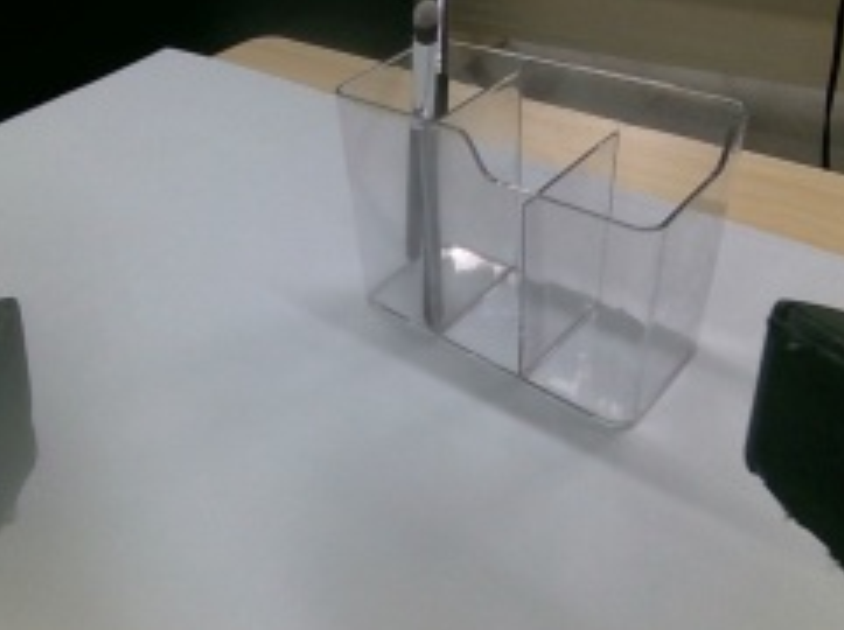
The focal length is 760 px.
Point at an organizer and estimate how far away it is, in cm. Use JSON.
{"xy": [541, 197], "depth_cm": 23.3}
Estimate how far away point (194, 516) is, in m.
0.260
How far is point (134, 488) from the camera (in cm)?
27.4
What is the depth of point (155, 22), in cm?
101.6
